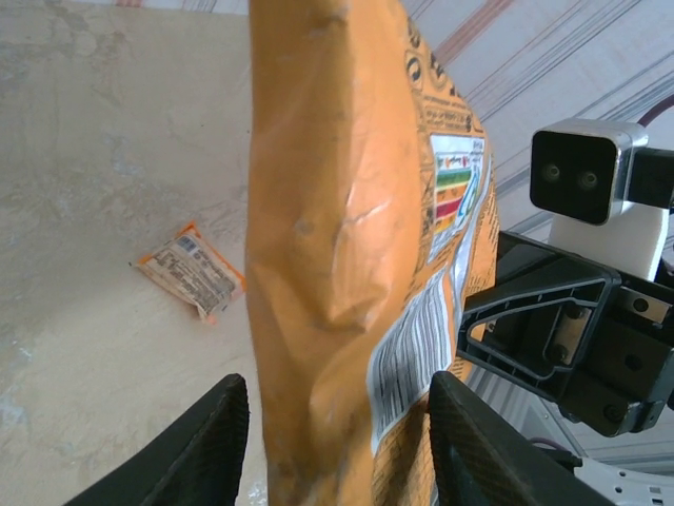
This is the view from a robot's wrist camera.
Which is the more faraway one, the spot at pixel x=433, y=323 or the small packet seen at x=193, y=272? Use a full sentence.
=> Checking the spot at pixel x=433, y=323 against the small packet seen at x=193, y=272, the farther from the camera turns out to be the small packet seen at x=193, y=272.
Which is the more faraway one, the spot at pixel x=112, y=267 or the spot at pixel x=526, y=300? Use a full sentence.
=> Checking the spot at pixel x=112, y=267 against the spot at pixel x=526, y=300, the farther from the camera turns out to be the spot at pixel x=112, y=267.
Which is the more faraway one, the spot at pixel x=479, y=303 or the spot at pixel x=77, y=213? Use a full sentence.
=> Checking the spot at pixel x=479, y=303 against the spot at pixel x=77, y=213, the farther from the camera turns out to be the spot at pixel x=77, y=213.
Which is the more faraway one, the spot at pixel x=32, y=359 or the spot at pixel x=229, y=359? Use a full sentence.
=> Checking the spot at pixel x=32, y=359 against the spot at pixel x=229, y=359, the farther from the camera turns out to be the spot at pixel x=229, y=359.
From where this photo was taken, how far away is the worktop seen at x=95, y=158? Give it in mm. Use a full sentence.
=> The photo places the worktop seen at x=95, y=158 at a depth of 422 mm.
